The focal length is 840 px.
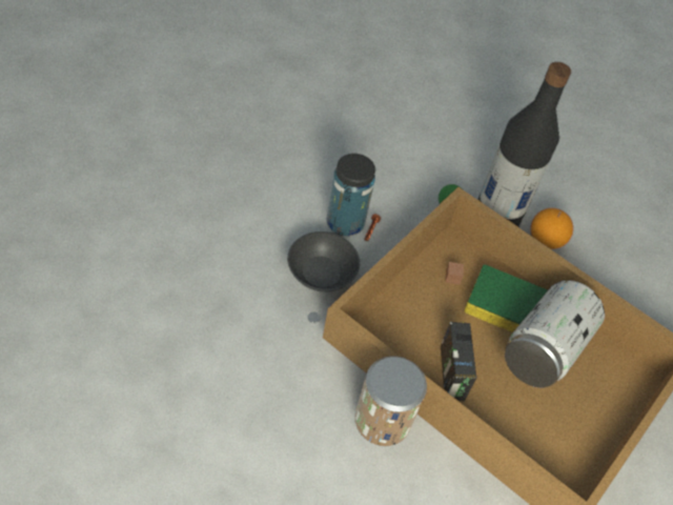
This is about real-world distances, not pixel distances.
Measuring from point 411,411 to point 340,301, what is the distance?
0.185 m

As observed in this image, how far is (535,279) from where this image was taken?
1241 mm

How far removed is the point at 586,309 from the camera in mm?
1099

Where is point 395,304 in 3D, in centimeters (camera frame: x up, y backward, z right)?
(-7.4, -119.9, 8.5)

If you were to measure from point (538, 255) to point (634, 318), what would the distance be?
155 mm

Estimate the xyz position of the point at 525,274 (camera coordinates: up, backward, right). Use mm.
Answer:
(-32, -1249, 280)

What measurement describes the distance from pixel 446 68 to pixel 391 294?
514mm

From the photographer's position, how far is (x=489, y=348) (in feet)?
3.851

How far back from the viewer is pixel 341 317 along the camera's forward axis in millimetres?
1091

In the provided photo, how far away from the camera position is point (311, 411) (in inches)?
42.85

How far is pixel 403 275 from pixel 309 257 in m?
0.140

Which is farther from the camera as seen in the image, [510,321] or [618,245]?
[618,245]

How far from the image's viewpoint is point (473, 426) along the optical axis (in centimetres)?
102.7

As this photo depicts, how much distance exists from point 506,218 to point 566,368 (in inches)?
11.50

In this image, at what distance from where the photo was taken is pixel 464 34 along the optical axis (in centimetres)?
158.5

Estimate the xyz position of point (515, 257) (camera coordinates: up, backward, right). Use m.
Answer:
(-0.007, -1.241, 0.264)

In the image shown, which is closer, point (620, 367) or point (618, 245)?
point (620, 367)

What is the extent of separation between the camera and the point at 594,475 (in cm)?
107.9

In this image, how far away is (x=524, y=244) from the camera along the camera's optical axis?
121.3 centimetres

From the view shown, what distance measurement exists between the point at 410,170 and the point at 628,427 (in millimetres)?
512
